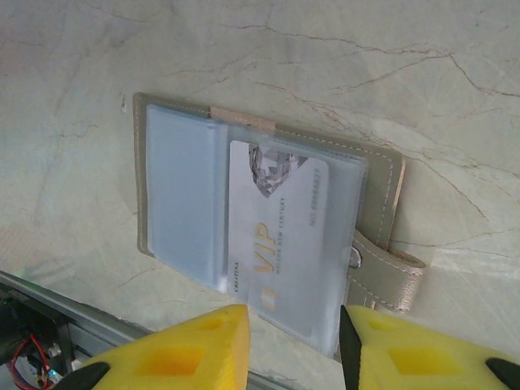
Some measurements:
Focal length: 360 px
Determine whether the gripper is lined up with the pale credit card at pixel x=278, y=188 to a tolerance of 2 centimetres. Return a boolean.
True
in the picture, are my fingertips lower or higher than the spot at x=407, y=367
Higher.
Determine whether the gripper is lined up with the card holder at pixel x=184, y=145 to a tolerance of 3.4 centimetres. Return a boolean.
False
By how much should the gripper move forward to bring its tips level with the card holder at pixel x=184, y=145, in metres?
Approx. 0.109 metres.
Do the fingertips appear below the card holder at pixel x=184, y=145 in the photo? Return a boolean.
True.
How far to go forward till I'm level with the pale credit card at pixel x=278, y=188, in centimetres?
Roughly 7.3 centimetres.
